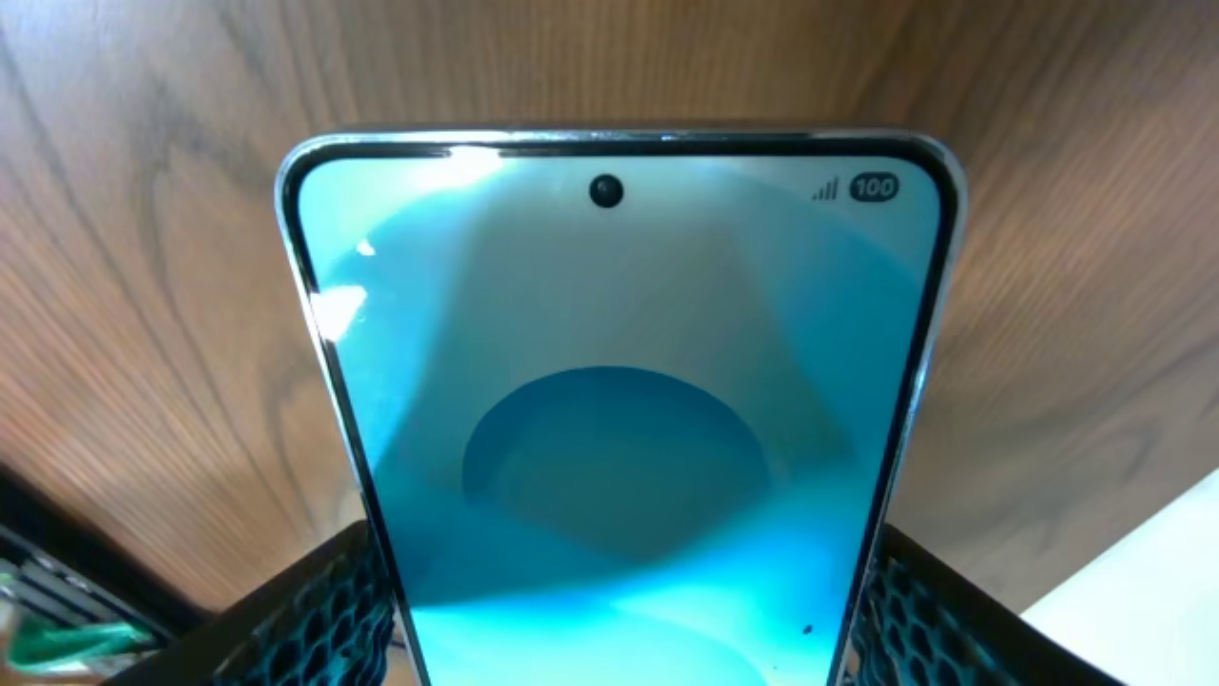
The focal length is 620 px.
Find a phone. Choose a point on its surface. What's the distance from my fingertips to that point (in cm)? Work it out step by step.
Where the fingertips would meet: pixel (608, 563), depth ≈ 9.5 cm
Phone: pixel (619, 307), depth ≈ 7.0 cm
Ahead = object depth - fingertip depth = 7.0 - 9.5 = -2.5 cm
Right of the fingertips ≈ 0.2 cm
Down from the fingertips ≈ -3.8 cm
Total distance = √(ahead² + right² + down²) = √((-2.5)² + 0.2² + (-3.8)²) = 4.6 cm
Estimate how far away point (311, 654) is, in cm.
7.6
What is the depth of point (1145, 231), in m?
0.257
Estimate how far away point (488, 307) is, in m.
0.071
